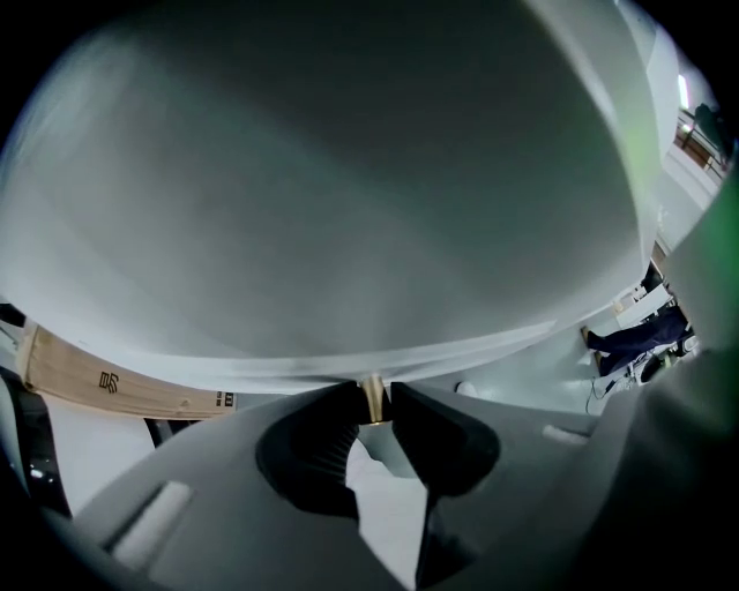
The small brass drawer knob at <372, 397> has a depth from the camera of 3.8 inches.
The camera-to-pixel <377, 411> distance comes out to 3.6 inches.
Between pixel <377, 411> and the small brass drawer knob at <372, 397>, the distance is 0.3 inches.
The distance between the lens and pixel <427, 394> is 3.0 inches.
